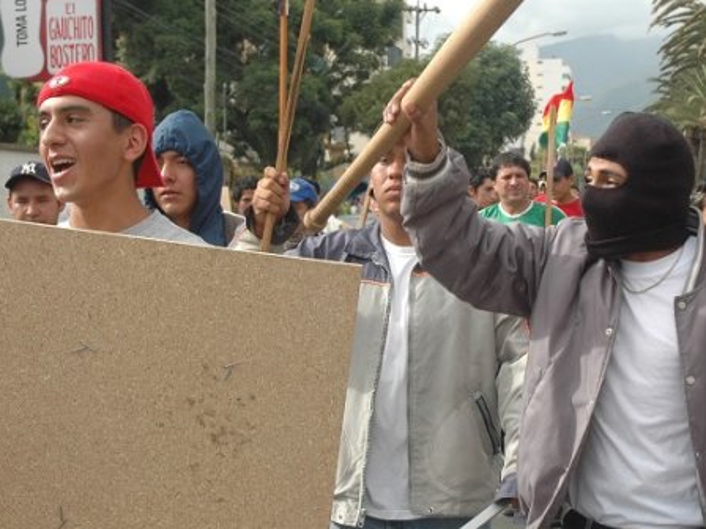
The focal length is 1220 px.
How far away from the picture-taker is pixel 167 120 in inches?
175

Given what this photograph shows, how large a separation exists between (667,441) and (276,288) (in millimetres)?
1190

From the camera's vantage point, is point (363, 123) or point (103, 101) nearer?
point (103, 101)

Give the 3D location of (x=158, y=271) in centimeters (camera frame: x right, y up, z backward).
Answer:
(-33, -1, -211)

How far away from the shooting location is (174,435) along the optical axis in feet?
6.94

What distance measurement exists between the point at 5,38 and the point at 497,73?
57499mm

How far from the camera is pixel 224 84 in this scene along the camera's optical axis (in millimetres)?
42425

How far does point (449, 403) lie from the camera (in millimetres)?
3499

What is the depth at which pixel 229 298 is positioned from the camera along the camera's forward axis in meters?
2.08

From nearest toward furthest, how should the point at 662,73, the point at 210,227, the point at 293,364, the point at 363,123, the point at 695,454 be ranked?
the point at 293,364 → the point at 695,454 → the point at 210,227 → the point at 363,123 → the point at 662,73

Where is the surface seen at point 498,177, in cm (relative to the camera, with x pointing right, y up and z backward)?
(111, 67, -923)

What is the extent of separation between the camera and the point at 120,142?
2815mm

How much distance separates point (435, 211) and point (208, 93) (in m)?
21.6

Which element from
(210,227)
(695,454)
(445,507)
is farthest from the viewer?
(210,227)

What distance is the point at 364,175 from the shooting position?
262 cm

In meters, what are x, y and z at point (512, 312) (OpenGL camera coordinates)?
(0.40, -0.12, -3.04)

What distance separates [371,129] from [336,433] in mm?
40000

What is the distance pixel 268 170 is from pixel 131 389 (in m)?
1.02

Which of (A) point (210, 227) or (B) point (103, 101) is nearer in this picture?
(B) point (103, 101)

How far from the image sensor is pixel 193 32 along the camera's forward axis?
1614 inches

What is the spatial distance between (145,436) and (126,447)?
0.04 metres

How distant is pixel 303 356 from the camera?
81.8 inches

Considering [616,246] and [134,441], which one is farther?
[616,246]
